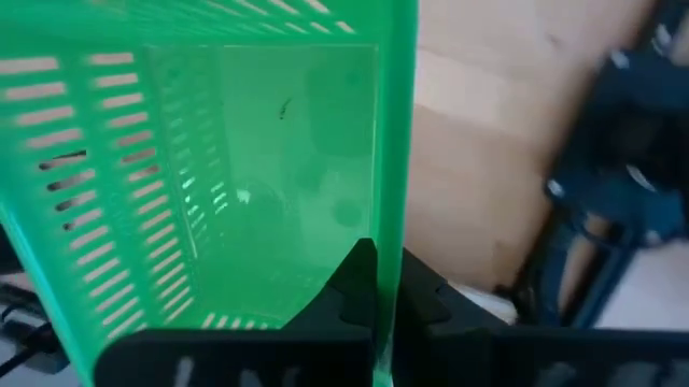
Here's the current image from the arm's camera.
Is the spot at (142, 74) or is the spot at (364, 252) the farther one from the camera?

The spot at (142, 74).

Who is nearer to the camera, the spot at (441, 176) or the spot at (190, 195)?

The spot at (190, 195).

How far is the spot at (292, 262) from where the picture was taken (centimetres)? Roughly is fine. Write numbers in words.

Twenty-four centimetres.

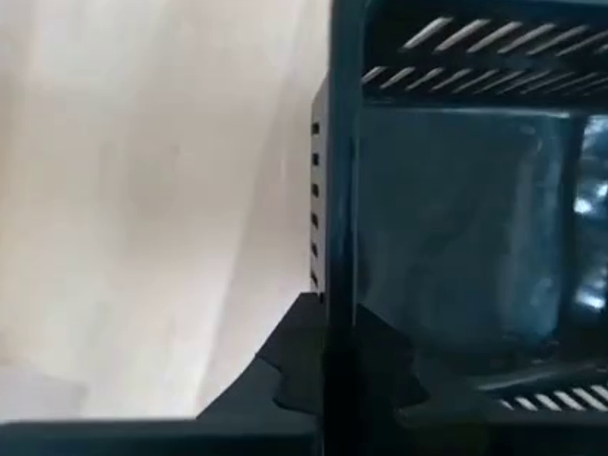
Is the spot at (604, 115) or is the spot at (292, 318) the farther one from the camera?

The spot at (604, 115).

Who is nearer to the camera, the spot at (293, 136) or the spot at (462, 266)?

The spot at (293, 136).

How far is the spot at (567, 34) from where the picture was taken (centimetres)? Roughly is fine. Write numbers in words.

Twelve centimetres.

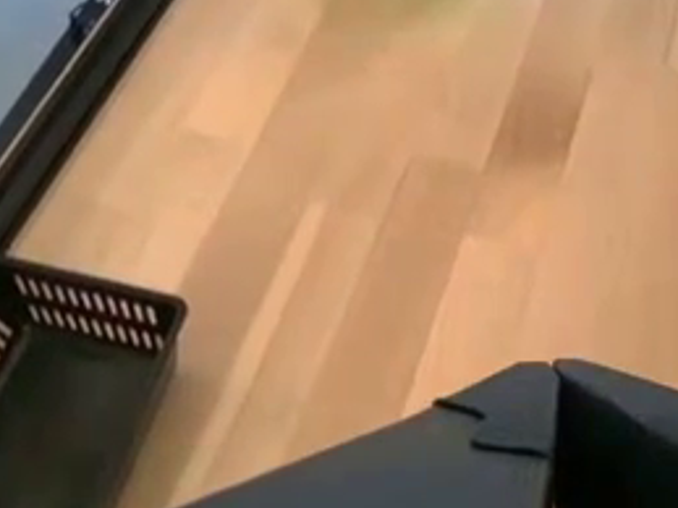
Is the spot at (58, 3) or is the spot at (464, 103) the farther one from the camera?

The spot at (58, 3).

Who is nearer to the camera, the spot at (511, 506) or the spot at (341, 278)?

The spot at (511, 506).

How far is the spot at (1, 422) from where the picture was taken (centimetres)? Roughly is fine. Write numbers in words.

Forty-seven centimetres.

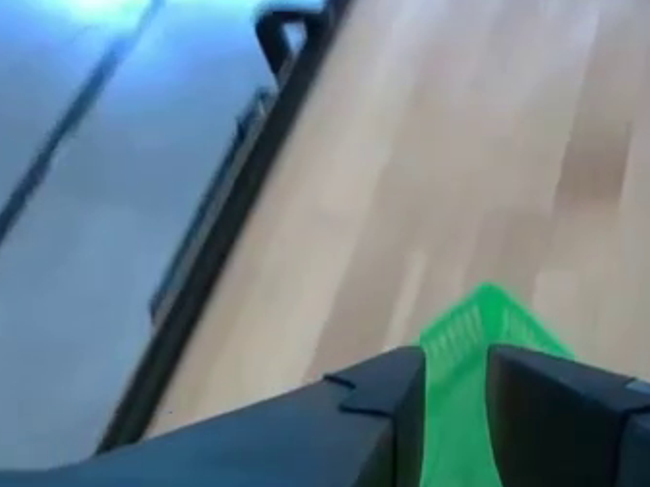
Is the spot at (395, 286) or is the spot at (604, 449) the farther one from the camera?

The spot at (395, 286).

Who is nearer to the camera, the spot at (643, 275) or the spot at (60, 259)?

The spot at (643, 275).

How far is the spot at (467, 169) from where the picture was taken (centimetres)? Roughly is fine. Write numbers in words.

Fifty-two centimetres.

